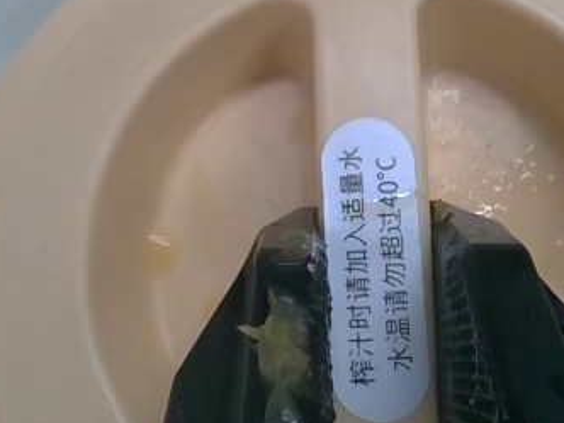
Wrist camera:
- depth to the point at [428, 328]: 3.5 inches
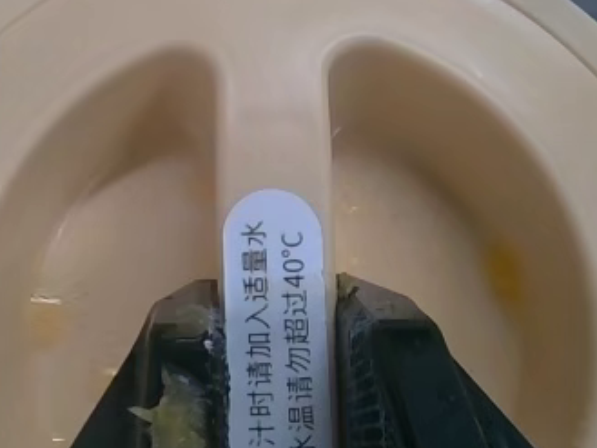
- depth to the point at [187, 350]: 3.1 inches
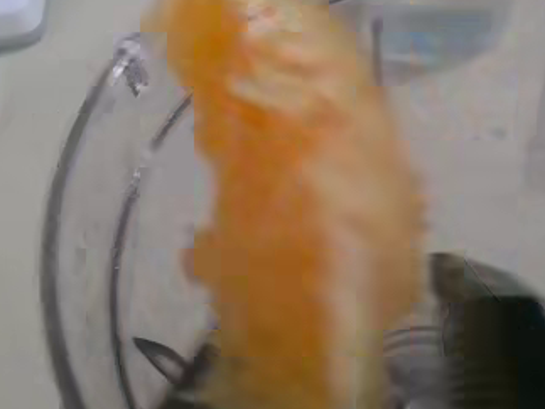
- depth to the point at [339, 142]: 2.7 inches
